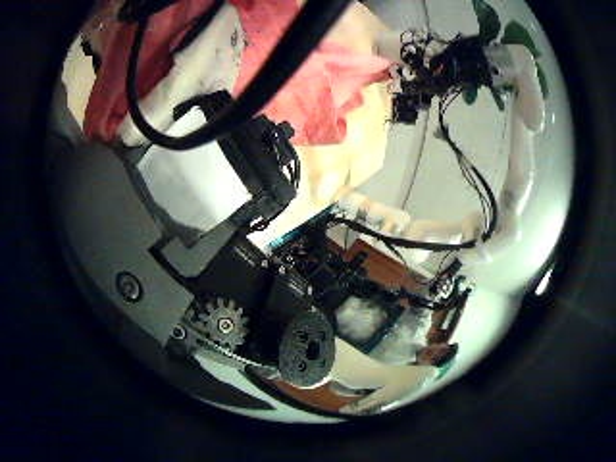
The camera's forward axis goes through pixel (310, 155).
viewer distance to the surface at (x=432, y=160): 940mm
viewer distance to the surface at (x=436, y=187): 957mm
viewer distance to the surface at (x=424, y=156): 985mm
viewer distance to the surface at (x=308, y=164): 407mm
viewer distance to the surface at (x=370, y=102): 542mm
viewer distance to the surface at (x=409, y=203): 1180mm
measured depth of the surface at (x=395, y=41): 424mm
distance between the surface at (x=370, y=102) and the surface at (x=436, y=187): 1028mm
